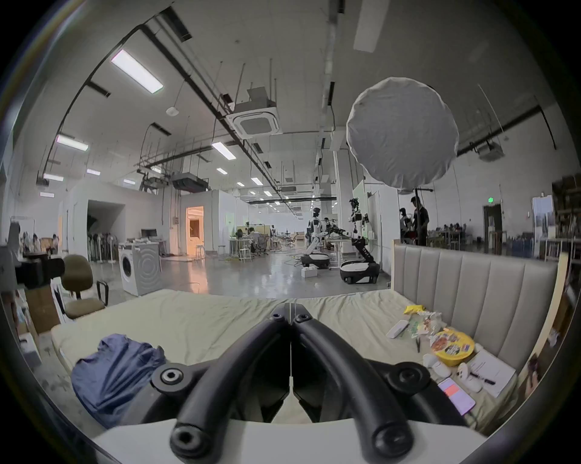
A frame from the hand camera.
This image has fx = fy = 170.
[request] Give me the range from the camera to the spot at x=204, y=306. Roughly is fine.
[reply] 97 centimeters.
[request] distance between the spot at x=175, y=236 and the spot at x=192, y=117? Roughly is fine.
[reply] 520 centimeters.
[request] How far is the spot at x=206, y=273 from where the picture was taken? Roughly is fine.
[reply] 404 centimeters.
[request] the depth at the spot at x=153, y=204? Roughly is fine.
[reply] 618 centimeters.
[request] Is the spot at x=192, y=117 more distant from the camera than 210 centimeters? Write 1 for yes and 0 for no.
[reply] 1
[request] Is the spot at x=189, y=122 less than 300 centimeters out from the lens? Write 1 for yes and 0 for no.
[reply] 0
